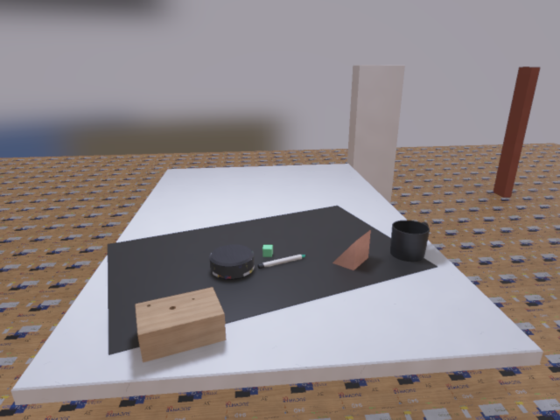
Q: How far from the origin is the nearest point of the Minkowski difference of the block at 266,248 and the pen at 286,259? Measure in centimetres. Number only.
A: 2.8
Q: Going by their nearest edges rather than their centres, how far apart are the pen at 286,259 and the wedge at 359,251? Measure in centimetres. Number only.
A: 5.6
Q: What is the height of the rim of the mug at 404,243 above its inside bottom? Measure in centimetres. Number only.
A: 5.5
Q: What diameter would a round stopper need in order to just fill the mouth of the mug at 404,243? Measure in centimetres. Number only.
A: 6.9
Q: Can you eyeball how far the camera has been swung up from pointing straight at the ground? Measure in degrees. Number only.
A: 69
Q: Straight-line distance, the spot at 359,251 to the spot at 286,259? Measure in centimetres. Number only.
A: 14.4
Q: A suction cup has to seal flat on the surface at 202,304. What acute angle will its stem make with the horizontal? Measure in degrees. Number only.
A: 90
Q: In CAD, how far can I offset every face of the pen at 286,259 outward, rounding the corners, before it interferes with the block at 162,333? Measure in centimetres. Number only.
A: 14.7
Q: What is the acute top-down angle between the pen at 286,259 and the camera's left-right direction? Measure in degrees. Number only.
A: 25
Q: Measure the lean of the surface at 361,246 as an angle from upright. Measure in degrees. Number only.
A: 0
